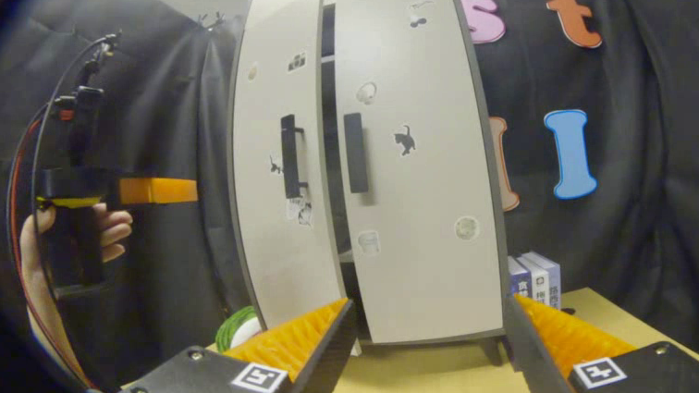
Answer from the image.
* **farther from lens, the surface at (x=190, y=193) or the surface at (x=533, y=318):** surface at (x=190, y=193)
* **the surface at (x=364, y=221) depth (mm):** 515
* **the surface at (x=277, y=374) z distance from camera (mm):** 77
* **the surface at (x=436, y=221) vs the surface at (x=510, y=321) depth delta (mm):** 355
